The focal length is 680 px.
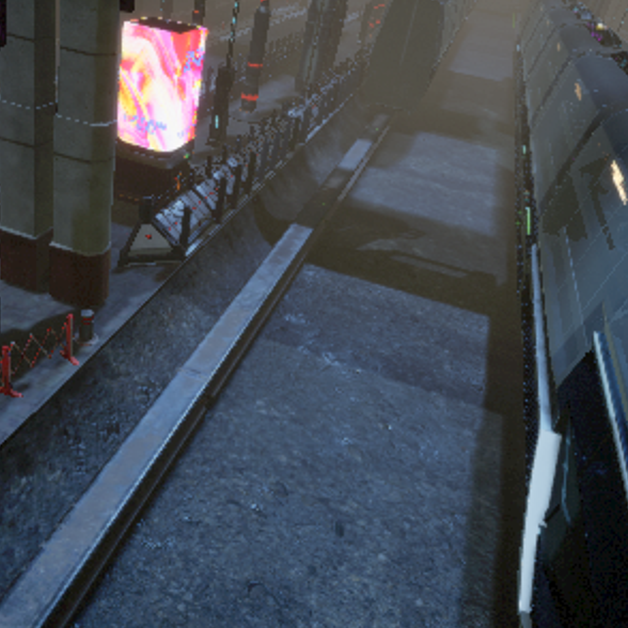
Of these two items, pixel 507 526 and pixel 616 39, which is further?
pixel 616 39

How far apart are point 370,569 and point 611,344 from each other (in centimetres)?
486

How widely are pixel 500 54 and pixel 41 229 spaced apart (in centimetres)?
5691

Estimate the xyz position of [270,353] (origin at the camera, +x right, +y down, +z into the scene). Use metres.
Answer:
(-1.02, 0.87, 14.88)

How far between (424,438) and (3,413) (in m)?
7.75

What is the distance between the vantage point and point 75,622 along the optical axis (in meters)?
8.61

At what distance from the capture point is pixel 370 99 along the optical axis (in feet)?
105

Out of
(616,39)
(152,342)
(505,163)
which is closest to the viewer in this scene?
(152,342)

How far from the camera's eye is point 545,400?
32.7ft

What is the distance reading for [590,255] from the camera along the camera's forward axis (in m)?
14.2

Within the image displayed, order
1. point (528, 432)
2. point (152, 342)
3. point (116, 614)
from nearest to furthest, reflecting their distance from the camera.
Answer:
point (116, 614) < point (528, 432) < point (152, 342)

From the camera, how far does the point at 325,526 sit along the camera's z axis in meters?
11.1

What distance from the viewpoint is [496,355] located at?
1687 centimetres

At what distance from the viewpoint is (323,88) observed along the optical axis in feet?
97.4

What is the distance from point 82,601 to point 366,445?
600cm

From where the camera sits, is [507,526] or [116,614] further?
[507,526]

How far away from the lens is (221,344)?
13.4 metres

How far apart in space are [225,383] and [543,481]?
646cm

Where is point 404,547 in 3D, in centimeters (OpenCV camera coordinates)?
(136, 370, 1108)

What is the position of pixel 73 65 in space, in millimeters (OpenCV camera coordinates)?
(-3909, -4015, 10621)

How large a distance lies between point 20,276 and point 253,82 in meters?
15.4

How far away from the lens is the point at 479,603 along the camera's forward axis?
10.5m
